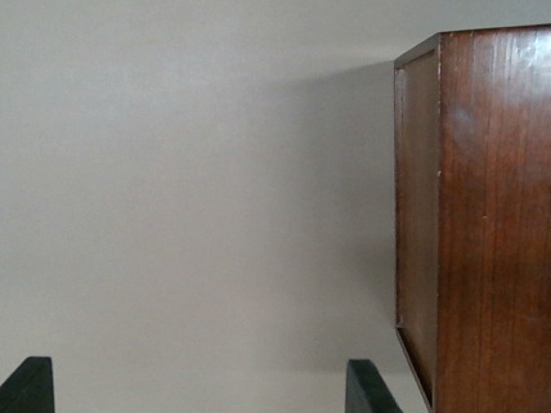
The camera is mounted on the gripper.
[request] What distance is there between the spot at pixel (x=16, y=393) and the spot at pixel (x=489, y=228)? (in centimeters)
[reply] 39.3 centimeters
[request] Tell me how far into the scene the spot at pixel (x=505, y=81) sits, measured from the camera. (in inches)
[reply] 16.1 inches
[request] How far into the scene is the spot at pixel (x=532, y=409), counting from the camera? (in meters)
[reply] 0.454 meters
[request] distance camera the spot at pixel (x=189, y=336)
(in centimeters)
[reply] 69.0 centimeters
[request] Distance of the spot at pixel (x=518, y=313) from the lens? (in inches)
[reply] 17.4 inches
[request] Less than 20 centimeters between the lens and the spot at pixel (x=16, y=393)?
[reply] yes
